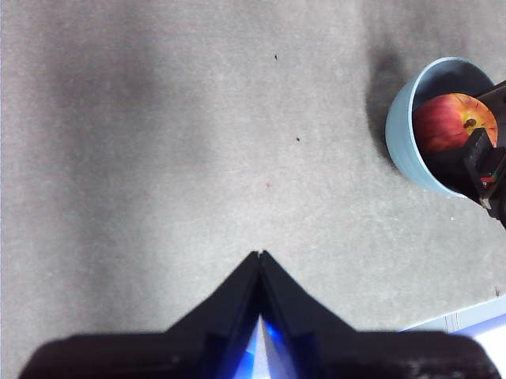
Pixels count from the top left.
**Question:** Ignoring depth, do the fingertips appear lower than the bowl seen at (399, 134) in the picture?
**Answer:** Yes.

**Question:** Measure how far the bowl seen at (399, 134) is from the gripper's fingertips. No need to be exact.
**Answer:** Roughly 21cm.

